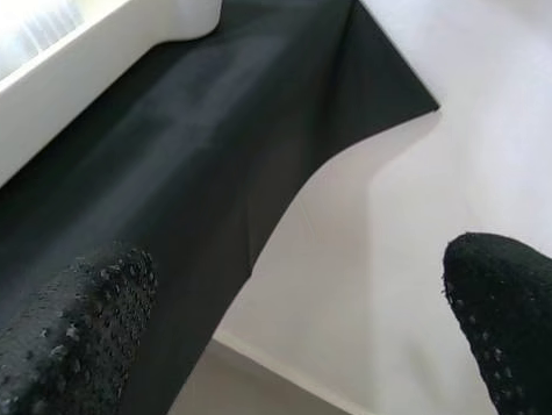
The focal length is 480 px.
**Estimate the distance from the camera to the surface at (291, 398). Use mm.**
820

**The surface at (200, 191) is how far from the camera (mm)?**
213

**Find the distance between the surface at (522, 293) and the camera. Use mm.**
76

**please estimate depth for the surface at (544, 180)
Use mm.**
370

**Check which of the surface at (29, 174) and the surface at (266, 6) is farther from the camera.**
surface at (266, 6)

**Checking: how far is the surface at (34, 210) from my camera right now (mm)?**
179

